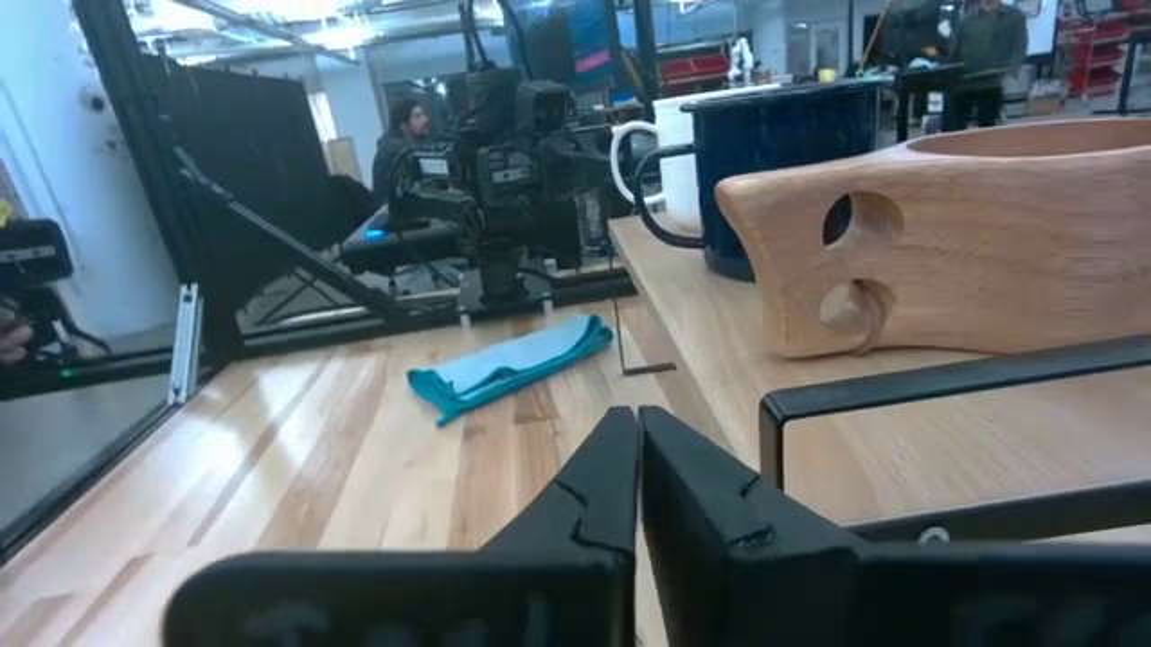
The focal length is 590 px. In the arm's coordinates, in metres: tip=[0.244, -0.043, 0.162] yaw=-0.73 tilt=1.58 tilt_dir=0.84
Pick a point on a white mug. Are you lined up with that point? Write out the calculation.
White mug: pixel (677, 133)
Where the gripper would land if it went straight down: below the picture
Error right in the picture ≈ 0.050 m
Error up in the picture ≈ 0.256 m
Picture right, in the arm's axes = (cos(yaw), sin(yaw)) = (cos(-0.73), sin(-0.73)) = (0.745, -0.667)
Picture up, in the arm's axes = (-sin(yaw), cos(yaw)) = (0.667, 0.745)
Move = error right × picture right + error up × picture up = 0.050 × (0.745, -0.667) + 0.256 × (0.667, 0.745) = (0.208, 0.157) m
New position = tip + move = (0.244, -0.043) + (0.208, 0.157) = (0.452, 0.114) m
Length of the move = √(0.208² + 0.157²) = 0.261 m
Lined up (within 0.02 m)? 0.261 ≥ 0.02, so no
